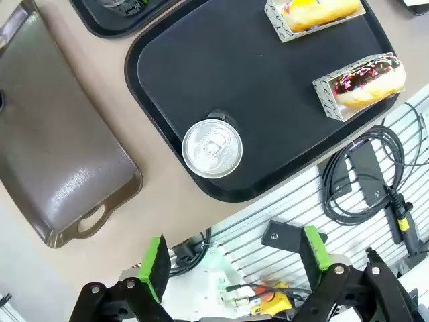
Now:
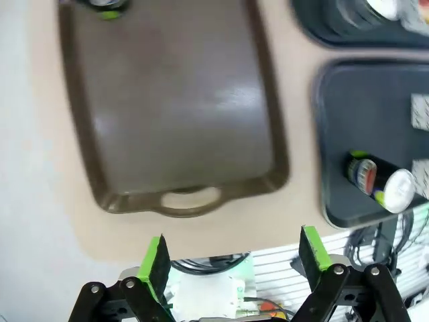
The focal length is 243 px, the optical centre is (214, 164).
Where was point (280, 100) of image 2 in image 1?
[107, 109]
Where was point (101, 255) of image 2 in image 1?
[77, 283]
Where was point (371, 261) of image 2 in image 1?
[364, 208]
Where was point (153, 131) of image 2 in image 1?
[48, 179]
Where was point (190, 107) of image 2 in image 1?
[57, 150]
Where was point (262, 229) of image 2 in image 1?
[164, 226]
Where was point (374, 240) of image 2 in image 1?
[354, 184]
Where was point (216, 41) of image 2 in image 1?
[48, 92]
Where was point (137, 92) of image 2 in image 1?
[29, 156]
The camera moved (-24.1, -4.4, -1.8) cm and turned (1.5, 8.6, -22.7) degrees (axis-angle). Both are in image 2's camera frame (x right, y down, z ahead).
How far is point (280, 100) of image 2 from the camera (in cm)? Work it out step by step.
In image 1: (107, 109)
Lens distortion: too large to triangulate
Depth ≈ 30.9 cm
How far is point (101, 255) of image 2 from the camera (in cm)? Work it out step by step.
In image 1: (77, 283)
Lens distortion: too large to triangulate
Depth ≈ 39.9 cm
